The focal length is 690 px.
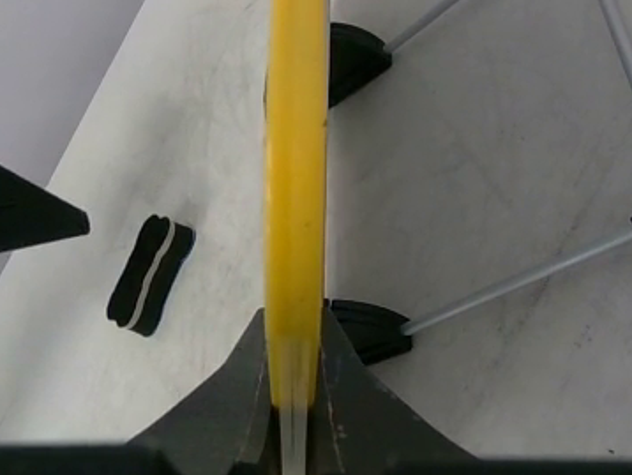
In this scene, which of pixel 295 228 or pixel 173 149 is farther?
pixel 173 149

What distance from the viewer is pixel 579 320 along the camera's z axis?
213 millimetres

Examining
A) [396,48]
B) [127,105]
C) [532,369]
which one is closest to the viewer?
[532,369]

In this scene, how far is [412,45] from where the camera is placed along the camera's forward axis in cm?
33.3

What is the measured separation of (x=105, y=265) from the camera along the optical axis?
514 mm

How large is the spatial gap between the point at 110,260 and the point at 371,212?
10.62 inches

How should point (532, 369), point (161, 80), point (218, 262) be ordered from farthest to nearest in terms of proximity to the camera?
point (161, 80), point (218, 262), point (532, 369)

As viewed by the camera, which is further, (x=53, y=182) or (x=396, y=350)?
(x=53, y=182)

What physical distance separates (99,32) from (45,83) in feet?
0.27

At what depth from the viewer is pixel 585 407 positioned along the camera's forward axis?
201 millimetres

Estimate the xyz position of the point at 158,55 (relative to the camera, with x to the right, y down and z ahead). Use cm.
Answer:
(-14.0, -16.1, 60.8)

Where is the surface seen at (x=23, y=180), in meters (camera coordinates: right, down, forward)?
(-0.152, -0.029, 0.353)

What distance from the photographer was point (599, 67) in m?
0.24

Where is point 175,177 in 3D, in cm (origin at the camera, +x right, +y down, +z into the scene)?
(-9.8, -4.2, 47.7)

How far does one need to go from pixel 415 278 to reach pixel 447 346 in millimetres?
35

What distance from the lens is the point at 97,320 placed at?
19.14 inches

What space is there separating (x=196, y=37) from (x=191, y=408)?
0.50 meters

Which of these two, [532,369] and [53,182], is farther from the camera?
[53,182]

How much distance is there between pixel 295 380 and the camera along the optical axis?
95mm

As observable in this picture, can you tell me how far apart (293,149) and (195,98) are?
1.458 ft

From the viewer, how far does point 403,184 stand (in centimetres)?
29.8

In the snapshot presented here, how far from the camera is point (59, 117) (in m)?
0.75

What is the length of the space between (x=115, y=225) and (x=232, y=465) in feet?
1.60
